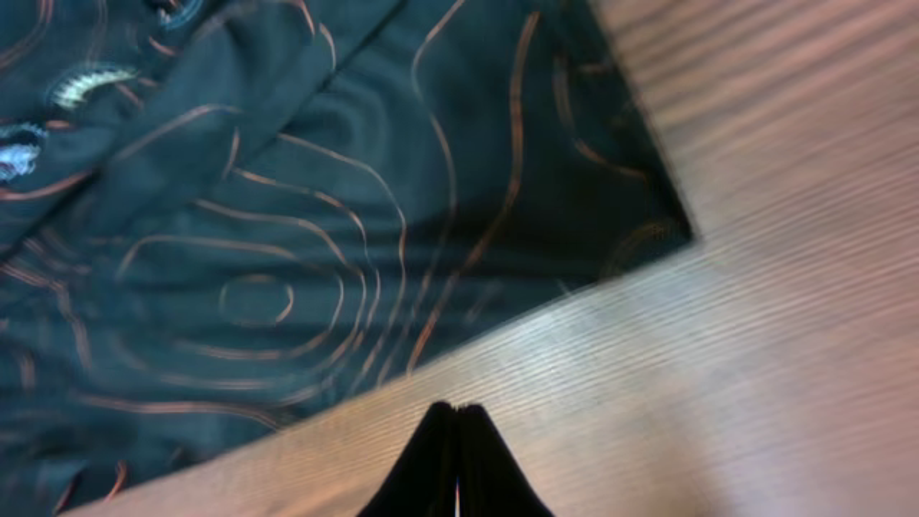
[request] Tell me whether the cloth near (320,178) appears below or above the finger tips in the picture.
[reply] above
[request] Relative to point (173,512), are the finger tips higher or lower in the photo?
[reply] higher
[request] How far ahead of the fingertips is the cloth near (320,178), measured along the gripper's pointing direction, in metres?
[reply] 0.078 m
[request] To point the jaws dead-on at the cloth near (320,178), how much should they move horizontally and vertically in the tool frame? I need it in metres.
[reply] left: 0.045 m, then up: 0.031 m
